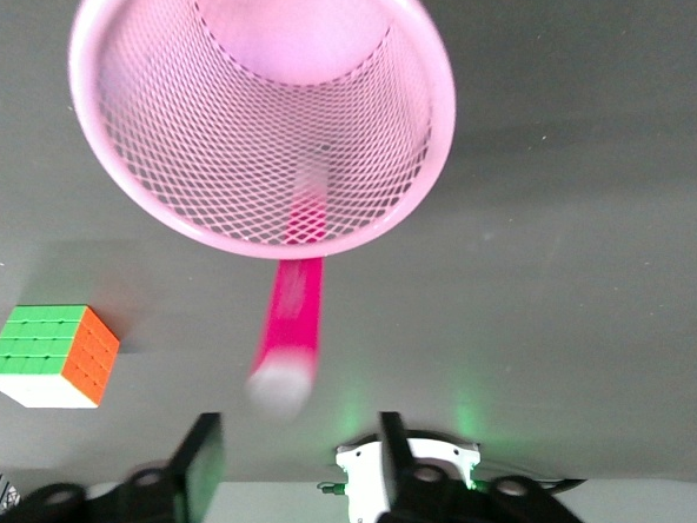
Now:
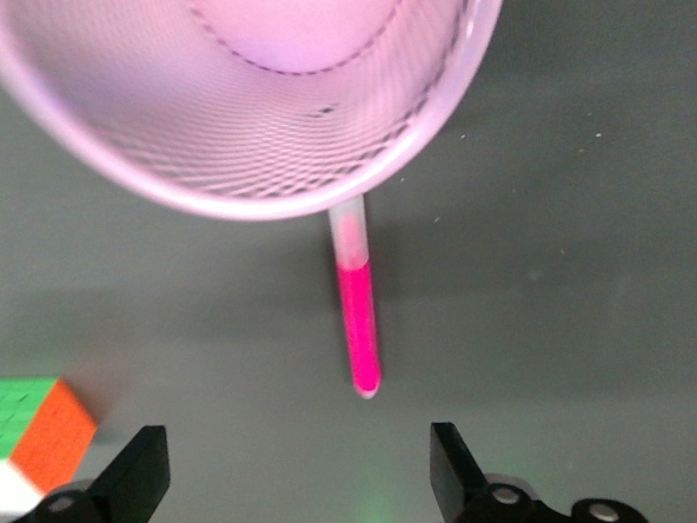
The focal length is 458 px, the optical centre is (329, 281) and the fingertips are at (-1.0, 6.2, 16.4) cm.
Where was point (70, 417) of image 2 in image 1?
[99, 337]
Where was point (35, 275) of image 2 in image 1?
[66, 228]
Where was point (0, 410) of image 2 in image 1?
[44, 332]
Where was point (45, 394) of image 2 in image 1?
[78, 320]
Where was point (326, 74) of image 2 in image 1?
[317, 90]
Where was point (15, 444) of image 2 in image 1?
[64, 362]
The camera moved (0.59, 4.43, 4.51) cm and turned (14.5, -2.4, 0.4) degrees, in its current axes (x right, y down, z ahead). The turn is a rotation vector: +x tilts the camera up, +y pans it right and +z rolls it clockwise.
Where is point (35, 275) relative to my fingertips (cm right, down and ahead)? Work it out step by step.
Same point in image 1: (66, 228)
Lens distortion: small
With the camera's turn undone = (66, 228) rotated by (-14.5, 2.4, -0.4) degrees = (90, 346)
Parallax in y = 346 - 275 = 71 px
Pixels from centre = 346 - 281 = 65 px
Depth = (focal length × move down - pixels from centre × move ahead) / parallax = (458 × 4.43 - 65 × 4.51) / 71 = (2028.94 - 293.15) / 71 = 1735.79 / 71 = 24.4 cm
Right of the camera ≈ -15.8 cm
Down from the camera ≈ -0.4 cm
From the fingertips = (right, down, depth) - fingertips = (-15.8, -0.4, 24.4) - (-1.0, 6.2, 16.4) = (-14.8, -6.6, 8.0) cm
Would the fingertips close on that exact spot? no
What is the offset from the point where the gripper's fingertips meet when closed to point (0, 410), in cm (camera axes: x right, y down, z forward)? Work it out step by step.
Same point in image 1: (44, 332)
Lens distortion: small
With the camera's turn undone = (44, 332) rotated by (-14.5, 2.4, -0.4) degrees = (54, 455)
Parallax in x = 54 - 0 = 54 px
Pixels from centre = 54 - 329 = -275 px
Depth = (focal length × move right - pixels from centre × move ahead) / parallax = (458 × 0.59 - (-275) × 4.51) / 54 = (270.22 - (-1240.25)) / 54 = 1510.47 / 54 = 28.0 cm
Right of the camera ≈ -20.4 cm
Down from the camera ≈ 8.0 cm
From the fingertips = (right, down, depth) - fingertips = (-20.4, 8.0, 28.0) - (-1.0, 6.2, 16.4) = (-19.4, 1.8, 11.6) cm
Would the fingertips close on that exact spot? no
